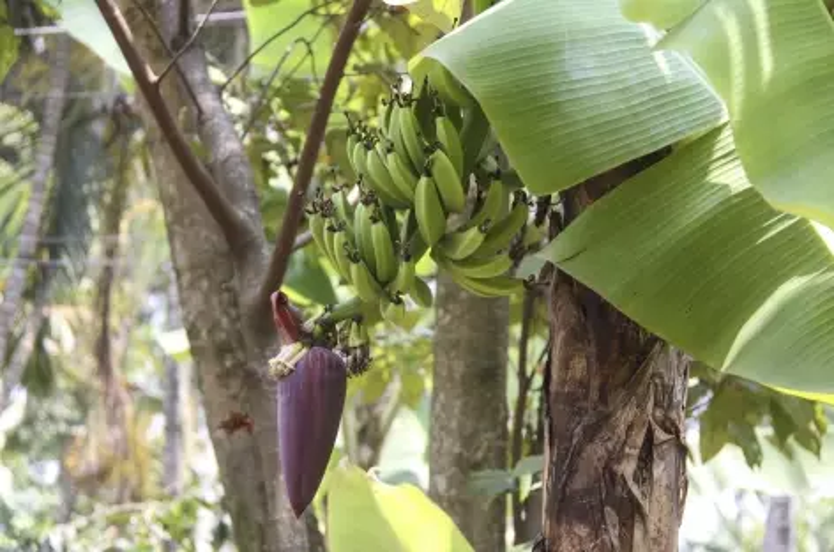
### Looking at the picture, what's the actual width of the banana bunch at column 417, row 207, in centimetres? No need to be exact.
roughly 31 cm

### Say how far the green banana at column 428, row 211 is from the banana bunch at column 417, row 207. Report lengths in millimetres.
roughly 21 mm

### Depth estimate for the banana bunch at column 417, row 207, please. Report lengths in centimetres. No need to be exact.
roughly 230 cm

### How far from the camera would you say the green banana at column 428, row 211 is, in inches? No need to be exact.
roughly 90 in

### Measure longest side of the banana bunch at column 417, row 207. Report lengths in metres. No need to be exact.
roughly 0.49 m

